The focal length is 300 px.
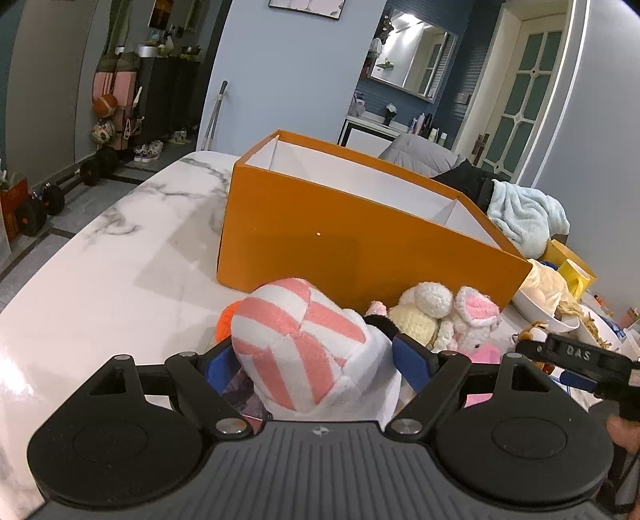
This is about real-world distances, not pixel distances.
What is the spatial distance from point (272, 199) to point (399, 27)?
8.004ft

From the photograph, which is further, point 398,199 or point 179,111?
point 179,111

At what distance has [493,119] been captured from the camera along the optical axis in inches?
57.08

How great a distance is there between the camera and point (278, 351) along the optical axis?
0.110 meters

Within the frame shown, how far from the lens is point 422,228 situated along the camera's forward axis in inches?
8.07

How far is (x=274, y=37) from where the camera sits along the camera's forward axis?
1.231 m

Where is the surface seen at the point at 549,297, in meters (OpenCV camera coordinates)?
(0.332, 0.040, 0.337)

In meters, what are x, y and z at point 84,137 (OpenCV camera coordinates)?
(-1.759, -0.984, 1.556)

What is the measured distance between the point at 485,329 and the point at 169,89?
2.988 m

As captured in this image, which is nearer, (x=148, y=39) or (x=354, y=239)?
(x=354, y=239)

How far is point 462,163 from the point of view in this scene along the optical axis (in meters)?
0.818

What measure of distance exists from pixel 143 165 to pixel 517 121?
260.2cm

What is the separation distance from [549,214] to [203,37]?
3546 mm

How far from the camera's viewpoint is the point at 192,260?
26.1 centimetres

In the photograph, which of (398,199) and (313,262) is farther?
(398,199)

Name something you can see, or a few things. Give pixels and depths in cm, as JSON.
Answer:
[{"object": "open orange box", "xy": [340, 244], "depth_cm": 21.5}, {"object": "marble counter", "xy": [100, 288], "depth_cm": 19.5}, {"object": "white plush toy", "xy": [308, 356], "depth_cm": 11.0}]

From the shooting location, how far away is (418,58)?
1847 mm

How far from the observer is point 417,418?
0.205 ft
